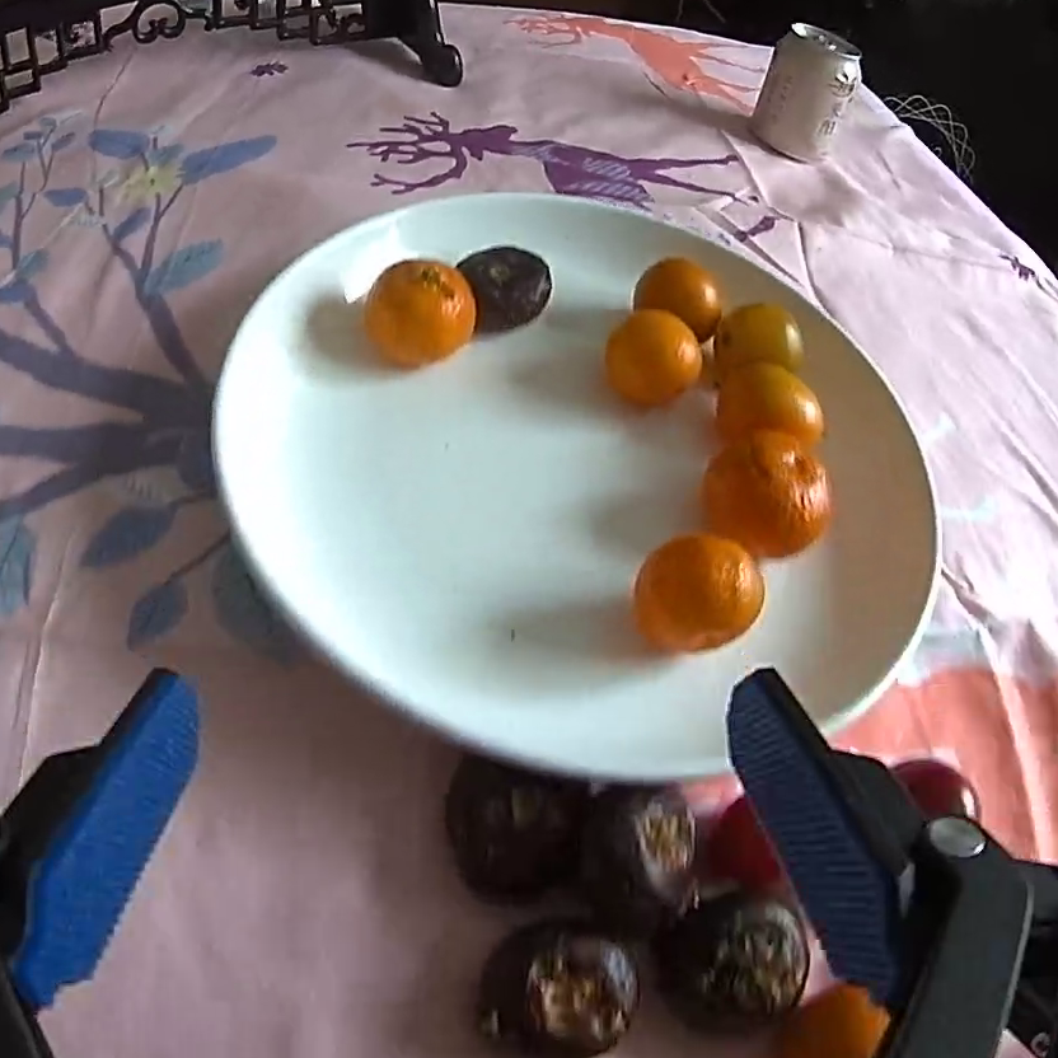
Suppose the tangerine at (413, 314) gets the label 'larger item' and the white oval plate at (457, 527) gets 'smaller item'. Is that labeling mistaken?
yes

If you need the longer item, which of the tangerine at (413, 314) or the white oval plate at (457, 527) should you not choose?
the tangerine

